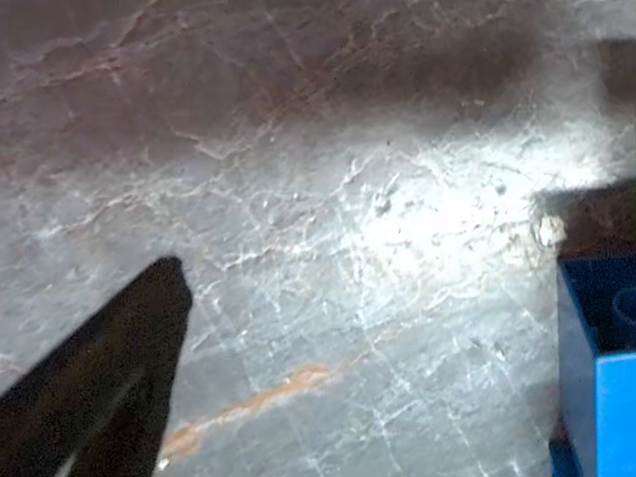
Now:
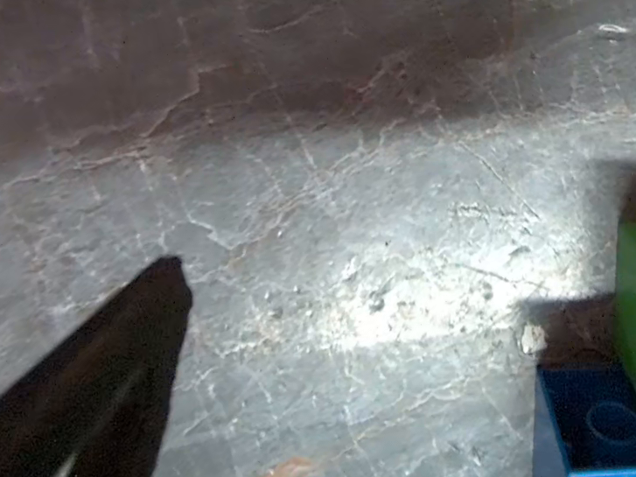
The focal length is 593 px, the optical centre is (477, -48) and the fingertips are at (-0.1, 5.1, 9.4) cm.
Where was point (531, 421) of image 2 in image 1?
[554, 313]
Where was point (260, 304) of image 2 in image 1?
[258, 213]
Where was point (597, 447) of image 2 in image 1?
[626, 331]
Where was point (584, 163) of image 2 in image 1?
[597, 44]
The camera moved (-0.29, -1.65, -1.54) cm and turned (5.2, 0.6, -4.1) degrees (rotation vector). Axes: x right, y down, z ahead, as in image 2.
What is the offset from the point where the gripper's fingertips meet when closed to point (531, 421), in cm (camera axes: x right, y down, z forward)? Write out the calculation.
In image 1: (554, 313)
Lens distortion: small, but non-square pixels can throw off triangulation
Depth by eye: about 15.6 cm
Right of the camera: about 1.4 cm
Down from the camera: about 11.6 cm
Offset = (right, down, depth) - fingertips = (1.4, 11.6, 15.6) - (-0.1, 5.1, 9.4) = (1.5, 6.5, 6.2) cm
Is that point where the fingertips would close? no
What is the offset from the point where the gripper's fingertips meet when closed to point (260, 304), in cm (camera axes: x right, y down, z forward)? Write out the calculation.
In image 1: (258, 213)
Lens distortion: small
With the camera's turn undone = (258, 213) rotated by (-5.2, -0.6, 4.1) degrees = (220, 264)
Parallax in x = 220 - 260 = -40 px
Pixels from centre = 220 - 477 = -257 px
Depth = (focal length * move right - pixels from centre * move ahead) / parallax = (593 * (-0.29) - (-257) * (-1.54)) / (-40) = (-171.97 - 395.78) / (-40) = -567.75 / (-40) = 14.2 cm
Right of the camera: about -5.2 cm
Down from the camera: about 7.9 cm
Offset = (right, down, depth) - fingertips = (-5.2, 7.9, 14.2) - (-0.1, 5.1, 9.4) = (-5.1, 2.8, 4.8) cm
Is that point where the fingertips would close? no
